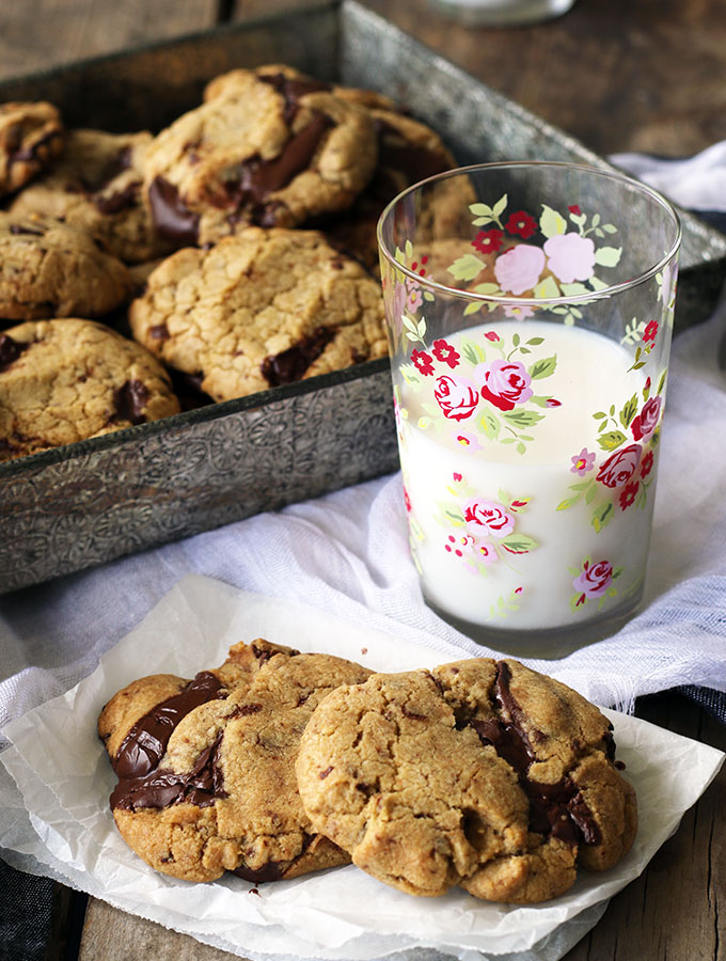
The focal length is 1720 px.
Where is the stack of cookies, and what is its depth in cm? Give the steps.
Position in the image: (367, 776)
Opposite edges: (111, 755), (632, 793)
Apparent size = sqrt((632 - 111)**2 + (793 - 755)**2) = 522 px
True size ~ 12.8 cm
Distance from the camera = focal length * true size / apparent size = 1720 * 12.8 / 522 = 42.2 cm
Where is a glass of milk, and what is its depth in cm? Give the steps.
Position in the image: (527, 393)
Opposite edges: (527, 162), (532, 649)
Apparent size = sqrt((532 - 527)**2 + (649 - 162)**2) = 487 px
True size ~ 13.5 cm
Distance from the camera = focal length * true size / apparent size = 1720 * 13.5 / 487 = 47.7 cm
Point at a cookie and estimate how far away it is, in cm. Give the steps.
Position in the image: (467, 780)
Opposite edges: (300, 754), (633, 808)
Apparent size = sqrt((633 - 300)**2 + (808 - 754)**2) = 337 px
True size ~ 8.1 cm
Distance from the camera = focal length * true size / apparent size = 1720 * 8.1 / 337 = 41.3 cm
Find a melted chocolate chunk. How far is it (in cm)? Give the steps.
Position in the image: (520, 755)
Opposite edges: (496, 663), (578, 843)
Apparent size = sqrt((578 - 496)**2 + (843 - 663)**2) = 198 px
True size ~ 4.8 cm
Distance from the camera = focal length * true size / apparent size = 1720 * 4.8 / 198 = 41.7 cm
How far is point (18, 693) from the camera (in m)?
0.48
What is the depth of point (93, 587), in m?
0.54
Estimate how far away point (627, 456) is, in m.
0.46
